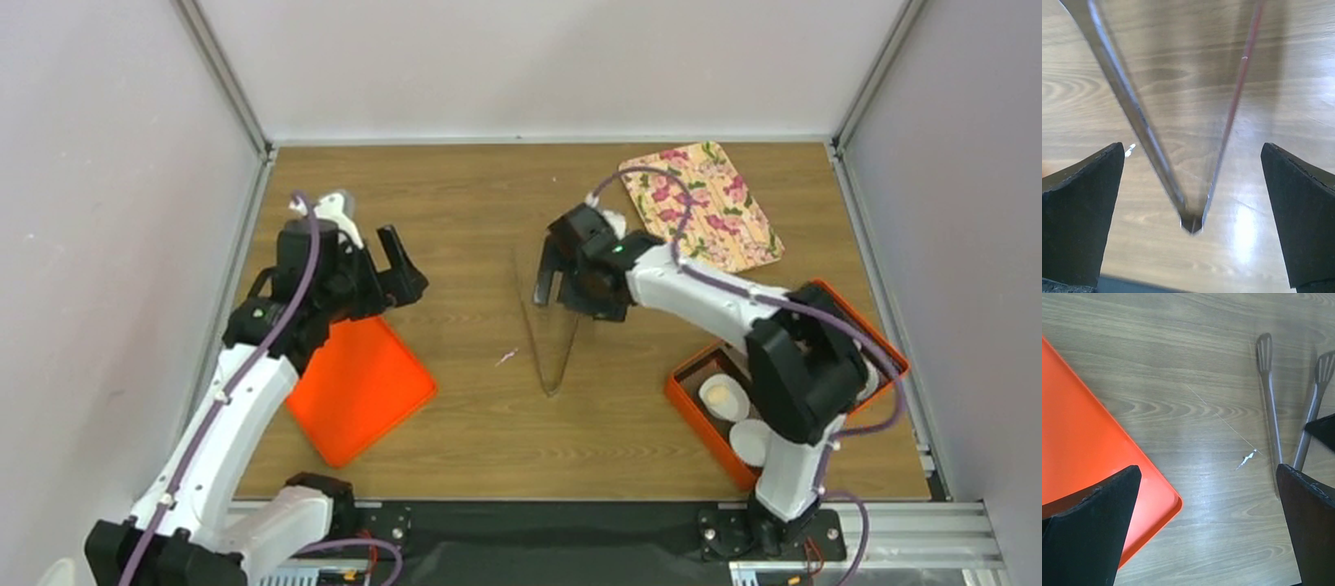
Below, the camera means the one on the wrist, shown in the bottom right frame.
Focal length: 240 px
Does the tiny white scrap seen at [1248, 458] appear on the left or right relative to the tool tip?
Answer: right
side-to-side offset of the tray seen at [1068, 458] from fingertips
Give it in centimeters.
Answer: left by 17 cm
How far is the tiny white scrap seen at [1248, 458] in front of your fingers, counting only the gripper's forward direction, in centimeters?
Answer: 14 cm
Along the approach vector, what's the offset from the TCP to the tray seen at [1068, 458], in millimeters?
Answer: 82 mm
